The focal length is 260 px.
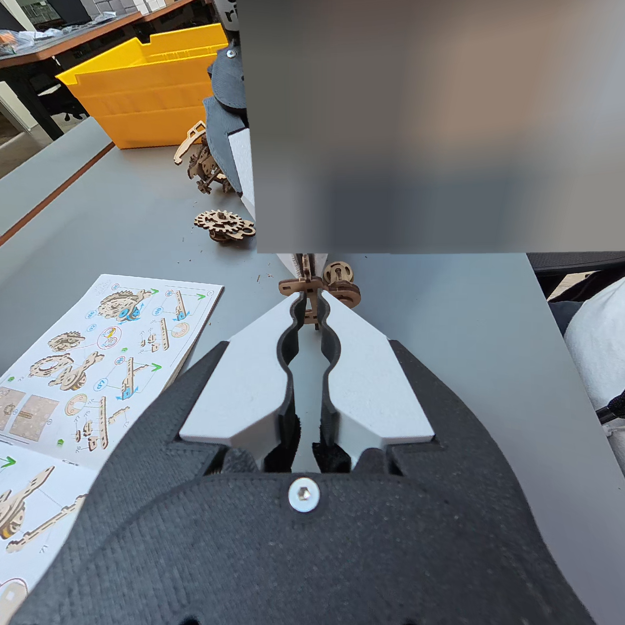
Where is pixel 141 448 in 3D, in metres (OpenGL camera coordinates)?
(-0.041, -0.032, -0.062)

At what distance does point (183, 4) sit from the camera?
2.356 metres

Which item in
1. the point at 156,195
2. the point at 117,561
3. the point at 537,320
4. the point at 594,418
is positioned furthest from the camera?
the point at 156,195

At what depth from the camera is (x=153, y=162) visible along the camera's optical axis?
410mm

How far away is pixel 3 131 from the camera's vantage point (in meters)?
3.329

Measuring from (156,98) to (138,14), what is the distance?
276.3 cm

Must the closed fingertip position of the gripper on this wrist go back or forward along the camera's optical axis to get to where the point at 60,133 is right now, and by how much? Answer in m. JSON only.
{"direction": "forward", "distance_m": 1.643}

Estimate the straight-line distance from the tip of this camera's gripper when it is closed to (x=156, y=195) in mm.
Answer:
319

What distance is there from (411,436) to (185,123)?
508 millimetres

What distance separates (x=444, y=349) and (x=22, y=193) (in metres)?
0.627

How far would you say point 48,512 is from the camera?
145 millimetres

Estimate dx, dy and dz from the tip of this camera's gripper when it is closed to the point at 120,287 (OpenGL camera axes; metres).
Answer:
(-0.186, 0.010, -0.102)

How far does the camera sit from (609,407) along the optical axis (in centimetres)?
18.8

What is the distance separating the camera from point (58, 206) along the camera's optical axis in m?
0.368

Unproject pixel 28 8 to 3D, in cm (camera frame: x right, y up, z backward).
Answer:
(-366.7, 392.4, -339.0)

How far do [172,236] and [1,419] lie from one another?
20.4cm

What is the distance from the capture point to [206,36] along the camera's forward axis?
0.456 metres

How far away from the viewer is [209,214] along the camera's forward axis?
262 millimetres

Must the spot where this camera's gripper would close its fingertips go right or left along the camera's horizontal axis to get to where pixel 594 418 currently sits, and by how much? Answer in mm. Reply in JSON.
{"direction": "right", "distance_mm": 155}

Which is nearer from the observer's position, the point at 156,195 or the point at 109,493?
the point at 109,493

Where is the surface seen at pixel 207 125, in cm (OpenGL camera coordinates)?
(-6.6, 11.6, -16.3)

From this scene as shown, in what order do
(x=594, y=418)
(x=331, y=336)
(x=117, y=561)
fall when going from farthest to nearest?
(x=594, y=418)
(x=331, y=336)
(x=117, y=561)

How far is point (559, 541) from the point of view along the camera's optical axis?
0.119 m

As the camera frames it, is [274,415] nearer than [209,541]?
No

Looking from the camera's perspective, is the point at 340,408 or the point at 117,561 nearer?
the point at 117,561

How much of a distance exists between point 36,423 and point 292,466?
0.180 m

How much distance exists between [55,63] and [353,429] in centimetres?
261.4
